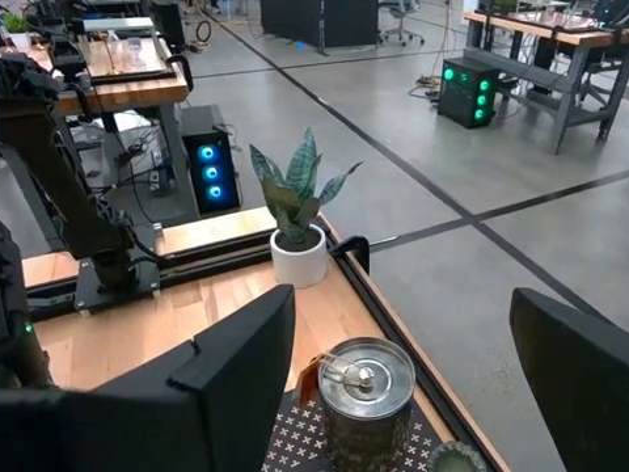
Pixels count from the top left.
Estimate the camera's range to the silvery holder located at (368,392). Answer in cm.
32.1 centimeters
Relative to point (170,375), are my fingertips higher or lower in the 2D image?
higher
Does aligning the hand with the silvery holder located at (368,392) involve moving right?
no
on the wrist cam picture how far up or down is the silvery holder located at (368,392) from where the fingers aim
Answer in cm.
17.0 centimeters down
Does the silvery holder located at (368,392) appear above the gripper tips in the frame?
no
